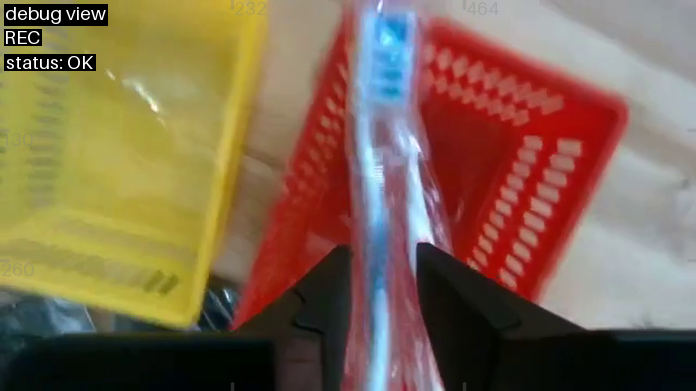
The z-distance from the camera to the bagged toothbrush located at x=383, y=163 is 12.4 centimeters.
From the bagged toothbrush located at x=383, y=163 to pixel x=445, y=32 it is 5.4 centimeters.
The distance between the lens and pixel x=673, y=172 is 19.3 centimeters.
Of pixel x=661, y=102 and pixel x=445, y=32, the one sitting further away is pixel x=661, y=102.
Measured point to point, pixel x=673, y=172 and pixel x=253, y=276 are 22.7 centimeters apart.
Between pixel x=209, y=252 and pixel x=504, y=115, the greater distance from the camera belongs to pixel x=504, y=115.
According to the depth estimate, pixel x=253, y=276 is 14.2 centimeters from the camera.
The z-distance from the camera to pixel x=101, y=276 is 15.2 centimeters.
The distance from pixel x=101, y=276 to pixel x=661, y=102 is 28.9 centimeters.
